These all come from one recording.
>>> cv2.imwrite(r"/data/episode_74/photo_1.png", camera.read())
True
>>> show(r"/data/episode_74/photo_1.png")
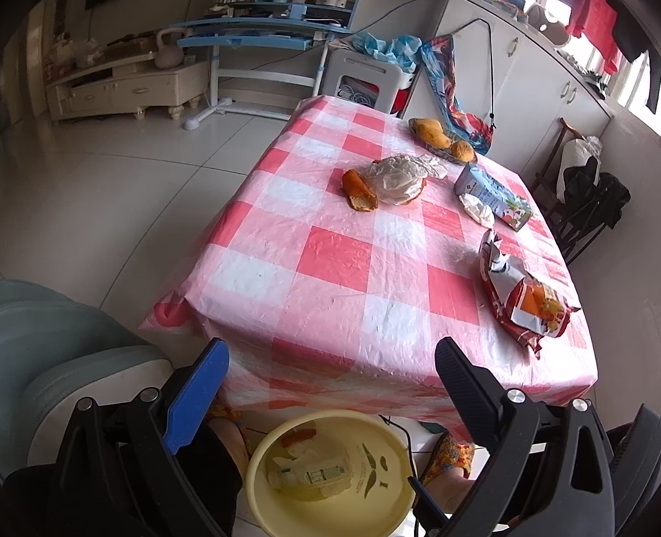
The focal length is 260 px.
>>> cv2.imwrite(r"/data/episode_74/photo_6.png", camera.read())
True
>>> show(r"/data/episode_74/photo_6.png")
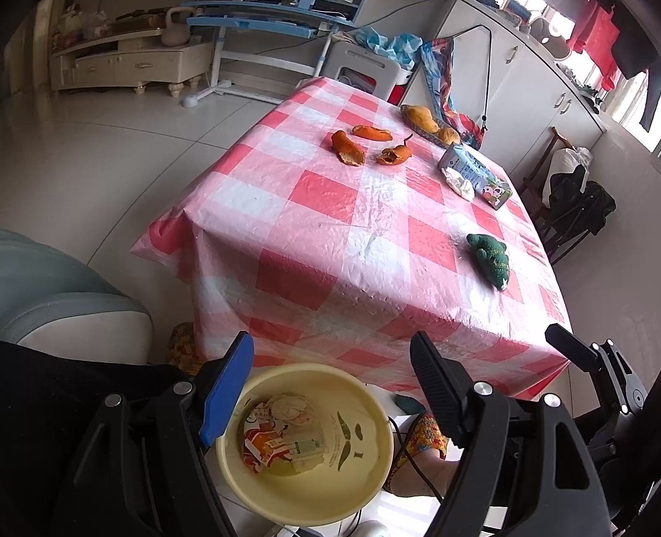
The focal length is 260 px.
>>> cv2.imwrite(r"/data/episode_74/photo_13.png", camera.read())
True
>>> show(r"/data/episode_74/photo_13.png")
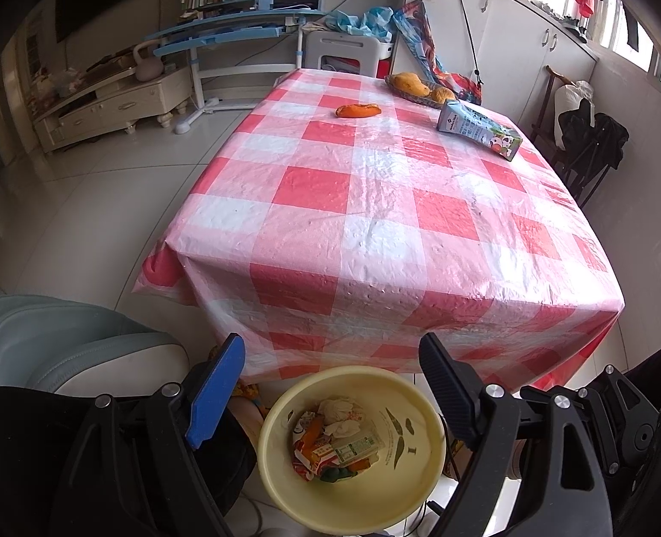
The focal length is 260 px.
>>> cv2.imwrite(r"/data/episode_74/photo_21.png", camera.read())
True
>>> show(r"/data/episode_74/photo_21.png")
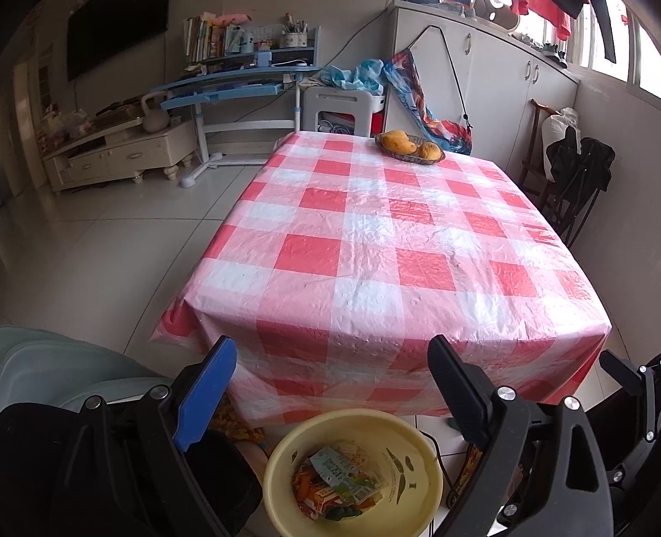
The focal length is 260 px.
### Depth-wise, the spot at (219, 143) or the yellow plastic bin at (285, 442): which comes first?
The yellow plastic bin at (285, 442)

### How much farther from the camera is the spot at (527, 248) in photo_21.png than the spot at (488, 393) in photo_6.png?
213 mm

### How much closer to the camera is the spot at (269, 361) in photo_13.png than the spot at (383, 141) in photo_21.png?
150 mm

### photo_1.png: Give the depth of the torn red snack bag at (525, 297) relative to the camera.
198 mm

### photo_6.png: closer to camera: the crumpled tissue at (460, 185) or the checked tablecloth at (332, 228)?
The checked tablecloth

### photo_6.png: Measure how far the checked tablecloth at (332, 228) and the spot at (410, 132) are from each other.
330 mm

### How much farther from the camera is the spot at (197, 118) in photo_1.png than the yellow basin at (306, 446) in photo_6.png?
671 mm

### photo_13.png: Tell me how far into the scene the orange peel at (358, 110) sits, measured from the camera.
288 mm

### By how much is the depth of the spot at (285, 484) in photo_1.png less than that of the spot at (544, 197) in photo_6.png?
661 mm

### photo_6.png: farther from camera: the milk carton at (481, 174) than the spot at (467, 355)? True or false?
True

